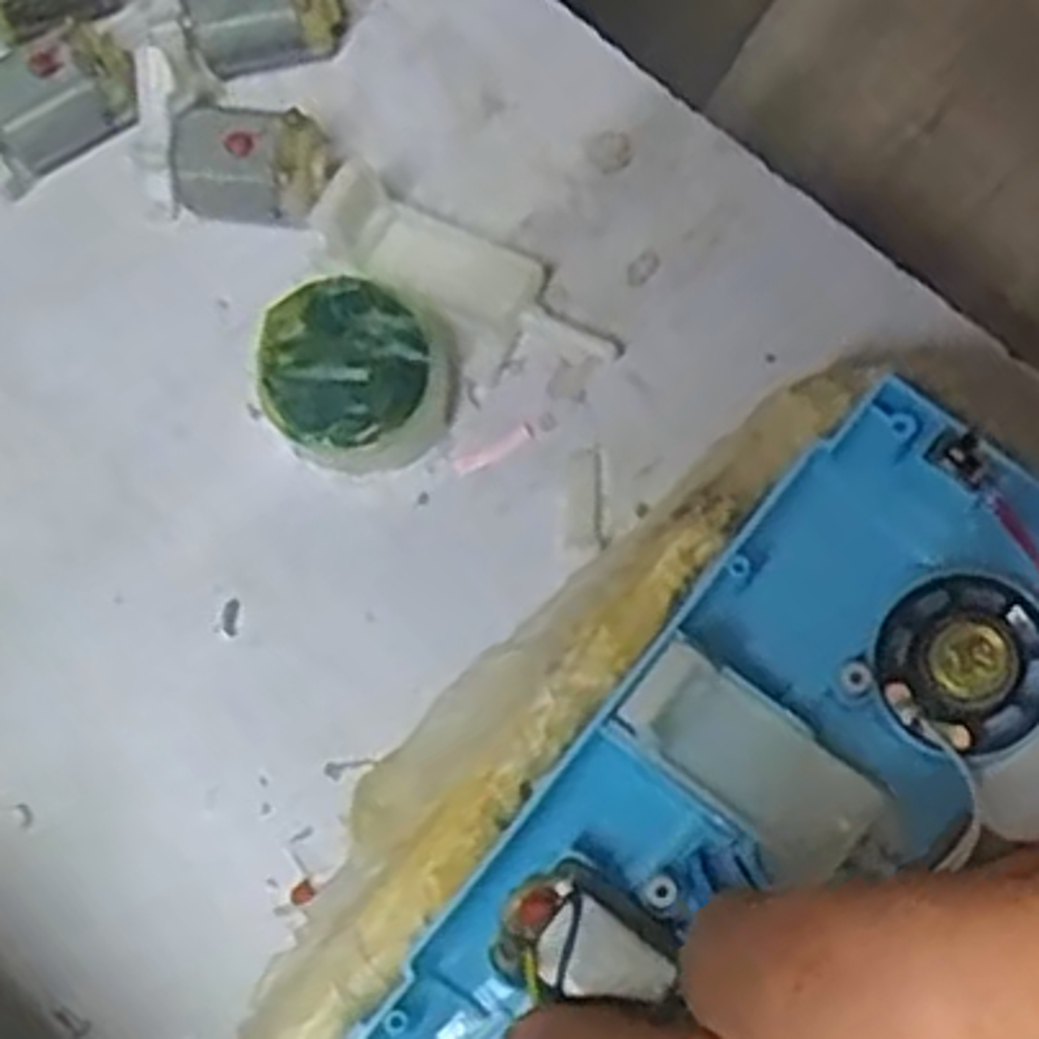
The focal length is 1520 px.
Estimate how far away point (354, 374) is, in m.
0.27
